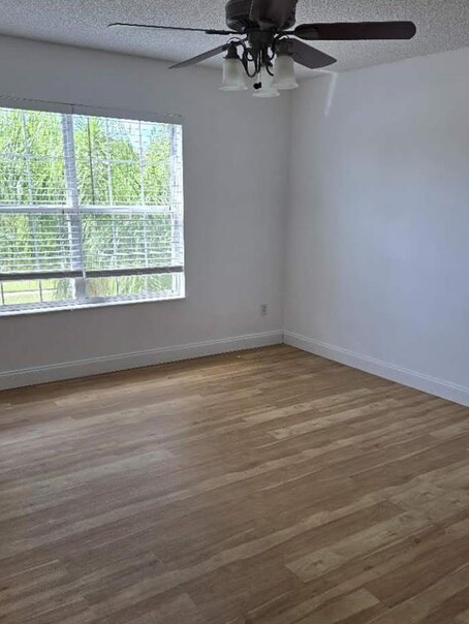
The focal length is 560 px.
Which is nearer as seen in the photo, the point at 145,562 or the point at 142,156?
the point at 145,562

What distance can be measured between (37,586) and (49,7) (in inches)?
117

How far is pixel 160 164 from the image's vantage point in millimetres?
4737

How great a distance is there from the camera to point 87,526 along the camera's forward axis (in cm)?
251

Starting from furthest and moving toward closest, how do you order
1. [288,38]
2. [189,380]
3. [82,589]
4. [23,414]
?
[189,380] → [23,414] → [288,38] → [82,589]

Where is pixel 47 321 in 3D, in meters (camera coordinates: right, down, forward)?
(-1.44, 0.08, 4.40)

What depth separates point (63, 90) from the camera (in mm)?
4228

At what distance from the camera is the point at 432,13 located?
3118 millimetres

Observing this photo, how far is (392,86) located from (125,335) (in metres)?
2.85

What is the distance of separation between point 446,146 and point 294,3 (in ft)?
6.45

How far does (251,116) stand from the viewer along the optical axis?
5111 mm

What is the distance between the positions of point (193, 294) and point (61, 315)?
1.16m

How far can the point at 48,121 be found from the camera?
421 centimetres

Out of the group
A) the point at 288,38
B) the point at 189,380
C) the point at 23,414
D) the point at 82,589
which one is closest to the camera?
the point at 82,589

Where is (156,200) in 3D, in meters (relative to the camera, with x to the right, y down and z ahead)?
(-0.64, -0.90, 4.75)

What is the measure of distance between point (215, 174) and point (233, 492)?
3.03 m

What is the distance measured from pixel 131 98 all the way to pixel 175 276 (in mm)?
1426

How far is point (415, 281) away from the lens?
14.0 ft

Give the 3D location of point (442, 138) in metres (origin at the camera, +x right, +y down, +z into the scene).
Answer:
(1.46, -1.21, 3.99)

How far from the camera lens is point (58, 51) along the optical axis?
4.17 meters

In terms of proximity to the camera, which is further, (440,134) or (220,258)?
(220,258)

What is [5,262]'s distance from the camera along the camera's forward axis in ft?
13.8

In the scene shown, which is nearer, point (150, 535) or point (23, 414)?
point (150, 535)
